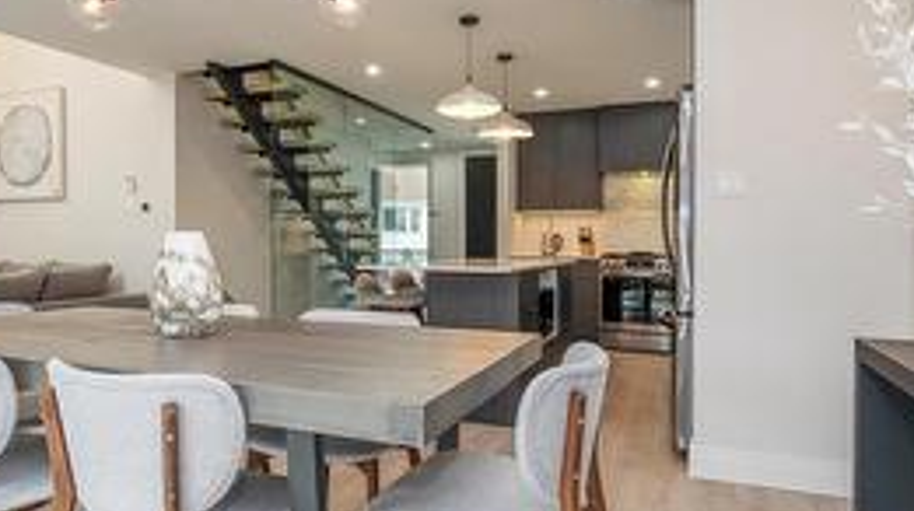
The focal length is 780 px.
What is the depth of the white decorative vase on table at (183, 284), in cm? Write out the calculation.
Edge pixels: (188, 230), (188, 337)
Real size ≈ 30.5 cm
Size in the image = 337 - 230 = 107 px
Distance from the camera = focal length · real size / size in the image = 780 · 30.5 / 107 = 222.3 cm
